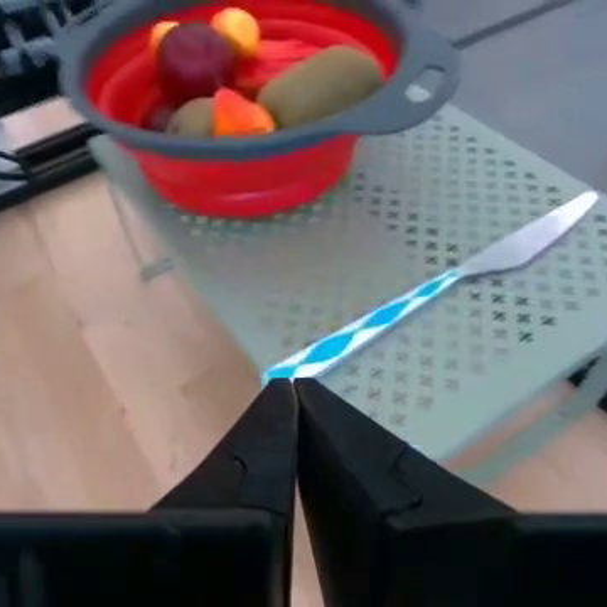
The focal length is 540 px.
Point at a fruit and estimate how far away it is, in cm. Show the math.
Position in the image: (198, 56)
Edges: (157, 64), (235, 64)
Apparent size = 235 - 157 = 78 px
Actual size: about 4.4 cm
Depth = focal length * actual size / apparent size = 540 * 4.4 / 78 = 30.5 cm
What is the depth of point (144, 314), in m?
0.494
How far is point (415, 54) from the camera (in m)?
0.282
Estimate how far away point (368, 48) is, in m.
0.326
